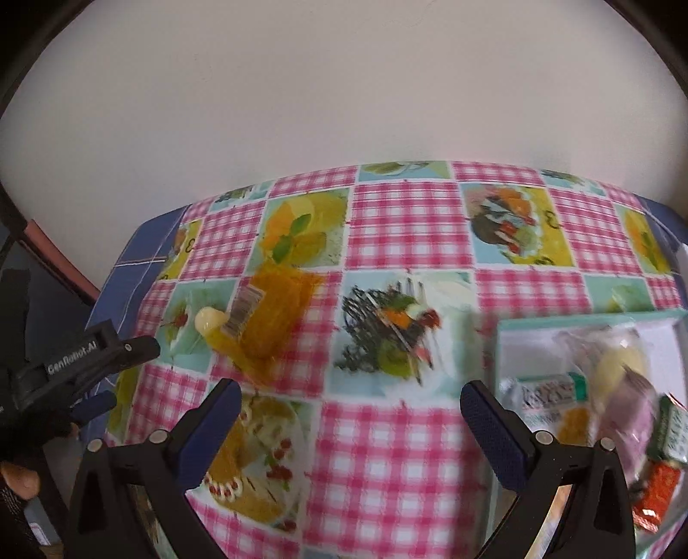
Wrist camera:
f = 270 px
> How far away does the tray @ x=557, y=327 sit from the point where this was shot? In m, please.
0.155 meters.
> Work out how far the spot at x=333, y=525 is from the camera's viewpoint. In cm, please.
14.0 centimeters.
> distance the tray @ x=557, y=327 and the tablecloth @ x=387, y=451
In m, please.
0.157 meters.
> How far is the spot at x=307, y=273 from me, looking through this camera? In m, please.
0.259 meters.
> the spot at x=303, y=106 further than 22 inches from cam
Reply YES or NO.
NO.
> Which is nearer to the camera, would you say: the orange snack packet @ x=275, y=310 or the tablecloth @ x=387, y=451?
The tablecloth.
